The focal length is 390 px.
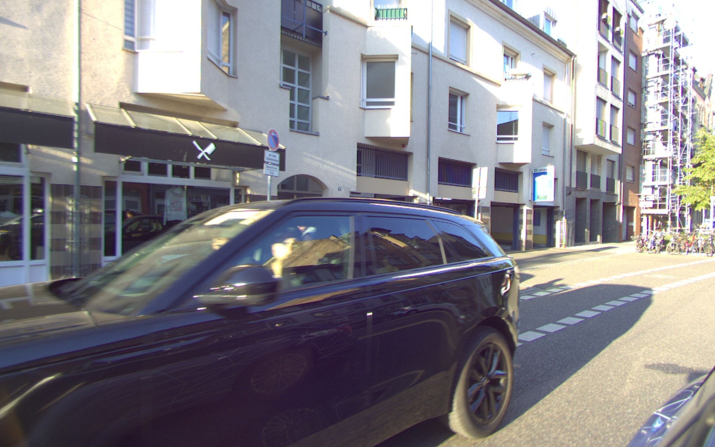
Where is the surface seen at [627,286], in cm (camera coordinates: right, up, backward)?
(645, -144, -936)

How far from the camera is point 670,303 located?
7453 millimetres

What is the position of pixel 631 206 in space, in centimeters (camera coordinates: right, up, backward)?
(2177, 132, -3110)

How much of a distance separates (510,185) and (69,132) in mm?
16967

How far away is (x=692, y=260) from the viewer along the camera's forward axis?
15258mm

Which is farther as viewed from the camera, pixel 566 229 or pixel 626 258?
pixel 566 229

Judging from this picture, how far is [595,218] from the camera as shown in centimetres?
2605

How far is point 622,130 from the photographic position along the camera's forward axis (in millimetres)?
24923

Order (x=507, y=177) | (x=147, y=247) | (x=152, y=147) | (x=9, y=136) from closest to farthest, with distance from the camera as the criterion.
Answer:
(x=147, y=247), (x=9, y=136), (x=152, y=147), (x=507, y=177)

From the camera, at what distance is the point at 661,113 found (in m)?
30.4

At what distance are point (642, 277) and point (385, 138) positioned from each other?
8.31 meters

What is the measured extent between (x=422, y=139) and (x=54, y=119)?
10742 mm

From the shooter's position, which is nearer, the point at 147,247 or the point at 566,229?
the point at 147,247

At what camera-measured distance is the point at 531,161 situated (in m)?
19.3

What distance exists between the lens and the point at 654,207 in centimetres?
2968

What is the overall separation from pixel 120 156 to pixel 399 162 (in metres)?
9.72

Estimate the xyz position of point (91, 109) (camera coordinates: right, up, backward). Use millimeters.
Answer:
(-5280, 2174, -7650)

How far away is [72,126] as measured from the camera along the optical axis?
22.6ft

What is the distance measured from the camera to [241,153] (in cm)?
830

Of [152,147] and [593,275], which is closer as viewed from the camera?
[152,147]

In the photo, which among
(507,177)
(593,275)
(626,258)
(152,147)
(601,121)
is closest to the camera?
(152,147)

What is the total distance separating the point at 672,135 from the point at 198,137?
1473 inches

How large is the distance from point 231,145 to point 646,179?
3361 centimetres
